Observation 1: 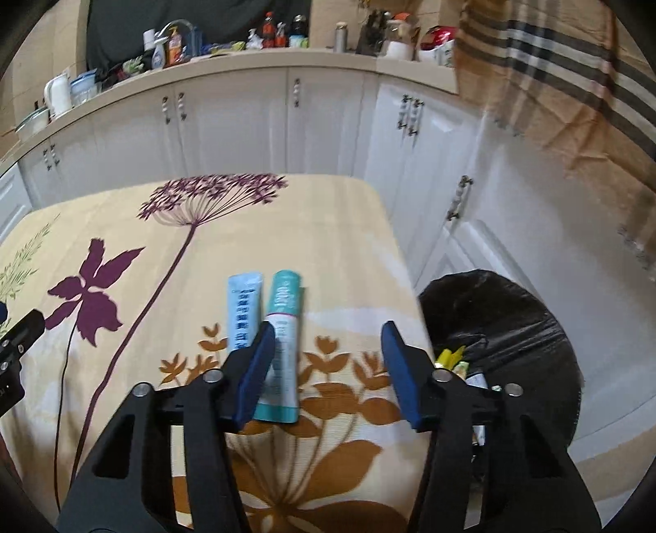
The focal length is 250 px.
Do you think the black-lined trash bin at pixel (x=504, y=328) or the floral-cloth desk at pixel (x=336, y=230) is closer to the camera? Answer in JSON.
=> {"value": "floral-cloth desk"}
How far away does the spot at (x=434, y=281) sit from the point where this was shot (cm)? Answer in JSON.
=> {"value_cm": 27.7}
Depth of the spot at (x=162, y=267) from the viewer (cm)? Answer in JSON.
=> {"value_cm": 16.9}
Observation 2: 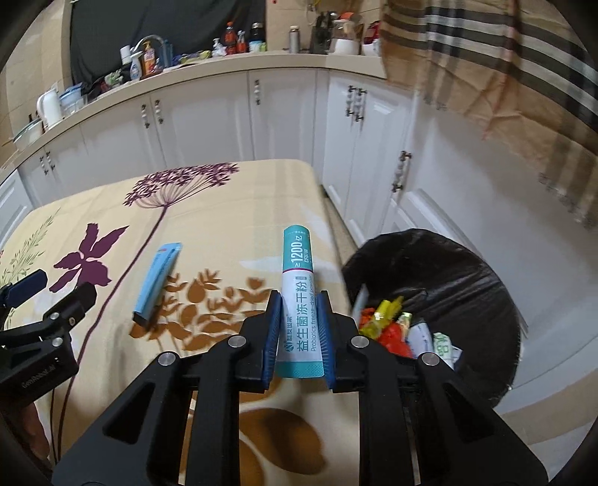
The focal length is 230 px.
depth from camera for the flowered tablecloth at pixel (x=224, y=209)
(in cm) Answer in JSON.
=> {"value_cm": 22.8}
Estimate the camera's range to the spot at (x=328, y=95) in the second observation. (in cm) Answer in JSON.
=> {"value_cm": 88.6}
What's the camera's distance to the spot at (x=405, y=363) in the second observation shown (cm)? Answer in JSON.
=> {"value_cm": 6.7}
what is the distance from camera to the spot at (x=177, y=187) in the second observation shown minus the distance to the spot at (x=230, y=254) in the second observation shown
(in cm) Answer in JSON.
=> {"value_cm": 7.8}
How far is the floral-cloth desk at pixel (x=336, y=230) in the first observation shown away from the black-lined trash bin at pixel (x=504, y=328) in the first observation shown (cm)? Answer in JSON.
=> {"value_cm": 28.5}
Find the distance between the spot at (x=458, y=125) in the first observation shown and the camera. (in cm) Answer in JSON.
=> {"value_cm": 46.3}
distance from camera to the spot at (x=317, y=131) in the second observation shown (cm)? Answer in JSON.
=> {"value_cm": 101.5}
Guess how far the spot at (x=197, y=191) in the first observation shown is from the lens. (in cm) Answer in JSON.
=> {"value_cm": 24.4}
